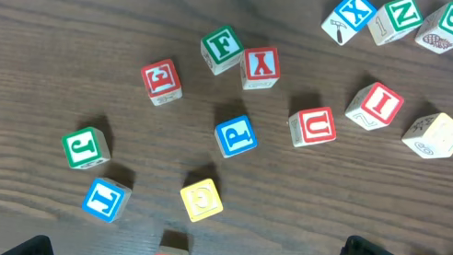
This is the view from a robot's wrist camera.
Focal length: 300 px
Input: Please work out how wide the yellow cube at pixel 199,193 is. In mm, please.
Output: 30mm.
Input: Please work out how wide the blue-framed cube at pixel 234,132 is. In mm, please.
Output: 33mm.
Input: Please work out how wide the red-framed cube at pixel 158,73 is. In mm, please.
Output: 31mm.
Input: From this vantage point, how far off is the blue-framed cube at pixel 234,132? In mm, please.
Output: 265mm.
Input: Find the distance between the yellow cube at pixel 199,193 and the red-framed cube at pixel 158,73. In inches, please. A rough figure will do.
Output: 4in.
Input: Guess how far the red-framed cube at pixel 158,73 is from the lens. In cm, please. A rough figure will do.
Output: 27cm.
